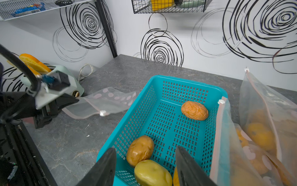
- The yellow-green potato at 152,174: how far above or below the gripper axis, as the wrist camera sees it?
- 6.9 inches down relative to the gripper axis.
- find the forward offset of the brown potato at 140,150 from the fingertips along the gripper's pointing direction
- Looks like 5.1 inches.
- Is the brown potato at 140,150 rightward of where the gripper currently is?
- no
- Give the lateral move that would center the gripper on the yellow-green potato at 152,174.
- Roughly 0.6 inches to the right.
